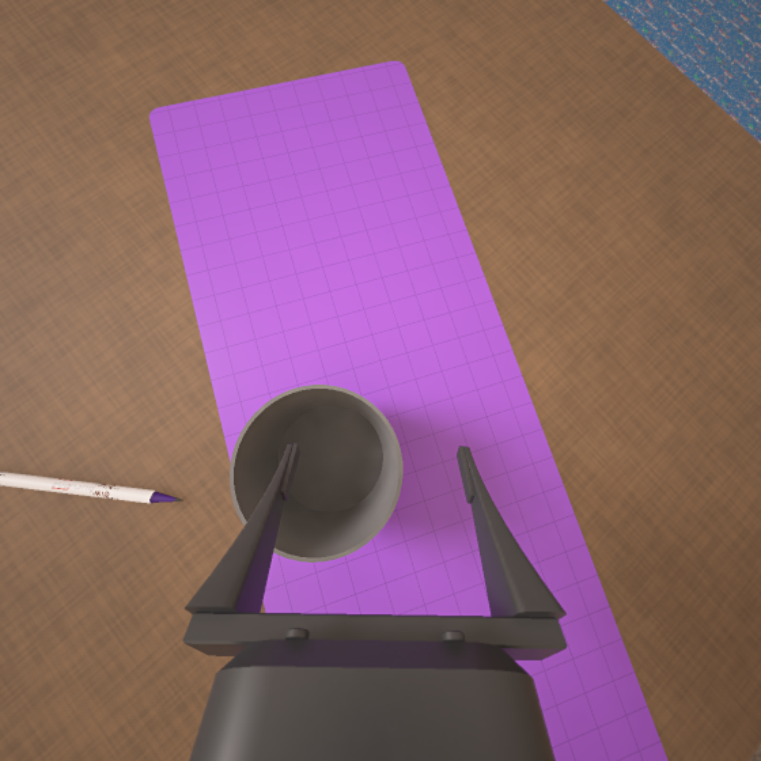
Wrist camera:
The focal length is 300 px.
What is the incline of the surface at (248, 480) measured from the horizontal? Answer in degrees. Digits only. 89
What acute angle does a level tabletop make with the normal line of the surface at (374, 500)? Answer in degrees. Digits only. 7
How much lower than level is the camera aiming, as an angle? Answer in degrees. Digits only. 81
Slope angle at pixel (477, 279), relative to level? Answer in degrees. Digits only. 1
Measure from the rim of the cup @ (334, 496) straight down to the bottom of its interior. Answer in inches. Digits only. 2
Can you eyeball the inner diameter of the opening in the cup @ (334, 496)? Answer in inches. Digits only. 3
